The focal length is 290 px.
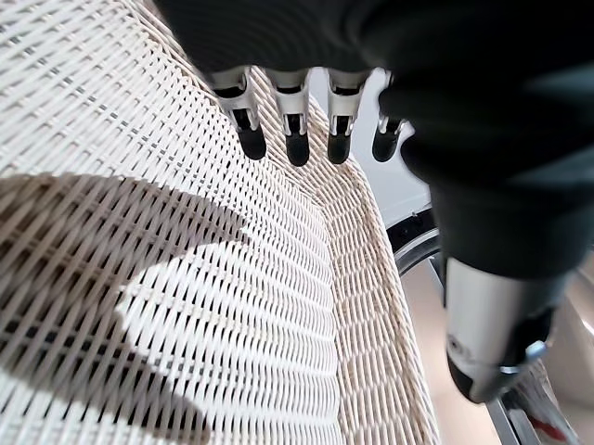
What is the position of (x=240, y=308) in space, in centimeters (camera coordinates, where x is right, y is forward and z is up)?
(-3.7, 16.9, -4.0)

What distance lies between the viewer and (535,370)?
0.482m

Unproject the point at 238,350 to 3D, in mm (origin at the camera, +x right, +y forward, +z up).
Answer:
(-34, 156, -60)

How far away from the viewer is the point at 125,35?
175mm

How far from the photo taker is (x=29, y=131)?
0.112 metres

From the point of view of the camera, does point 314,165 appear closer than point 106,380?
No

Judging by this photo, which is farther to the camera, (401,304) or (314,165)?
(314,165)

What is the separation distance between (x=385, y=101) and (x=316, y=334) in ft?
0.622

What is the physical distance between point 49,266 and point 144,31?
173 millimetres

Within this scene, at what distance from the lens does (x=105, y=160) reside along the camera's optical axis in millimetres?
135

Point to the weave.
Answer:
[140,277]

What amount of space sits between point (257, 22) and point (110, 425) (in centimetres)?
12.8

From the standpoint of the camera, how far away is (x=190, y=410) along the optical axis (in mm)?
123

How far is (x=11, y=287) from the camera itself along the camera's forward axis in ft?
0.299

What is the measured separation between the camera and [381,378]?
0.215 meters

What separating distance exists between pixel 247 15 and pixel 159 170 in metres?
0.119

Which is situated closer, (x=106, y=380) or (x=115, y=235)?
(x=106, y=380)

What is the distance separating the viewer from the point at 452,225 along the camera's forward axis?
0.196 feet
